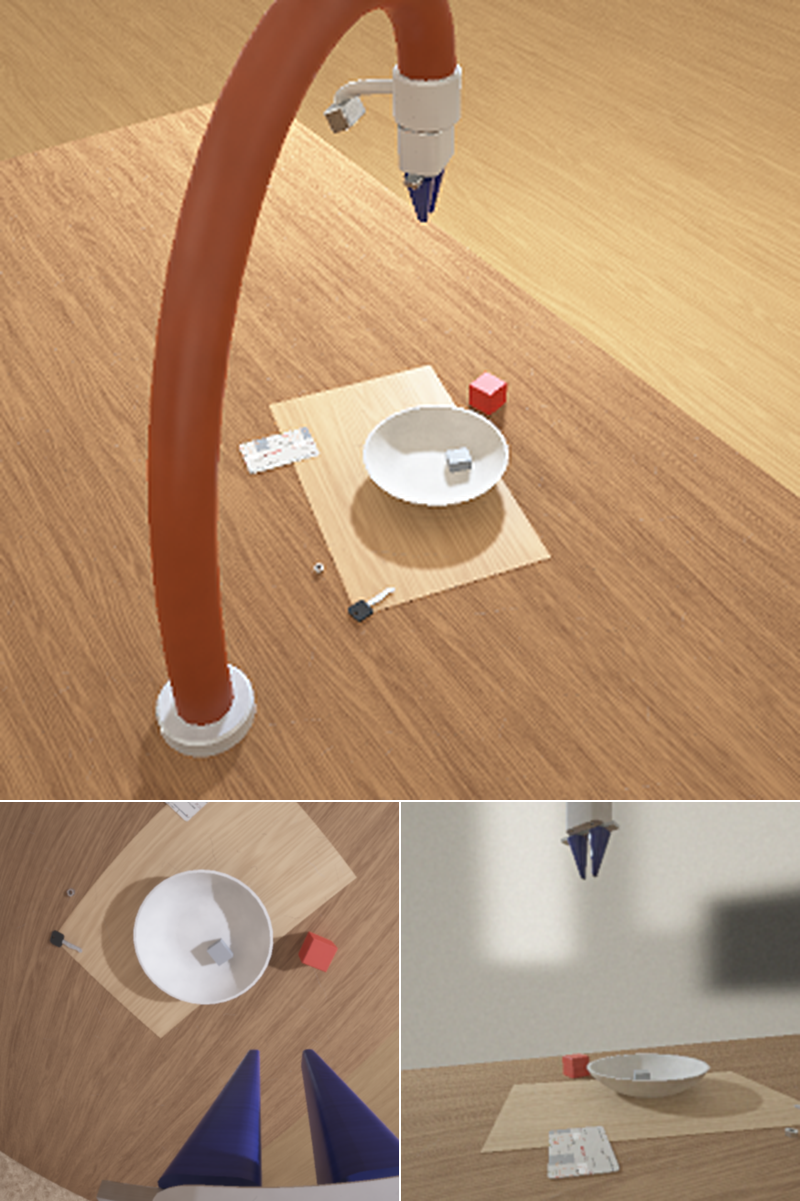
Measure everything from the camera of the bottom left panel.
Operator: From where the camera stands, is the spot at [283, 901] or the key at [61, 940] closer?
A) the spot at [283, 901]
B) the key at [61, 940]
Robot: A)
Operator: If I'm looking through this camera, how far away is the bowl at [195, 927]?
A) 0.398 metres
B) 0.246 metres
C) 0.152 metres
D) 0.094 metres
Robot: A)
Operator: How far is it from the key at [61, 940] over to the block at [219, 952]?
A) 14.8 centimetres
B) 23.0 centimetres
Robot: B)
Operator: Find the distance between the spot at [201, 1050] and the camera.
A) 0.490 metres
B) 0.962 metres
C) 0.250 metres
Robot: A)
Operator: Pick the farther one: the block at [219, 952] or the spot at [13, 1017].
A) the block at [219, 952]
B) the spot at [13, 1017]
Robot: B)
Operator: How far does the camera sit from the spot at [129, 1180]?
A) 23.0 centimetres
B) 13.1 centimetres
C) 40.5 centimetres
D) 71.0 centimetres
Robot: D)
